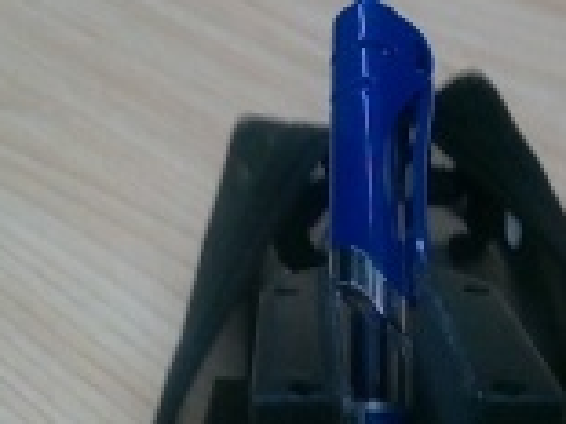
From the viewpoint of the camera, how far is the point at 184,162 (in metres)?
0.270

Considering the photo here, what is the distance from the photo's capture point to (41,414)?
223 mm

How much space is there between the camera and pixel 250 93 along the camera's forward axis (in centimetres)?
28.3

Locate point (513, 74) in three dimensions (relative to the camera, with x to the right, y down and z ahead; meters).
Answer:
(0.075, -0.044, 0.263)

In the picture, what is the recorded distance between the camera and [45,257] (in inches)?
10.14

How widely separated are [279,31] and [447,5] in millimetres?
61

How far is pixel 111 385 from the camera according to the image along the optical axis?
22.4cm

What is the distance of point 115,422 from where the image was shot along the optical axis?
21.6 cm

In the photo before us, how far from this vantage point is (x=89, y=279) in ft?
0.815

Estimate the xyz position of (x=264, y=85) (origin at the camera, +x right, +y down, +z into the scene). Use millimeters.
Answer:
(-6, -43, 283)

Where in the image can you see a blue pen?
[374, 286]

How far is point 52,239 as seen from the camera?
261 millimetres
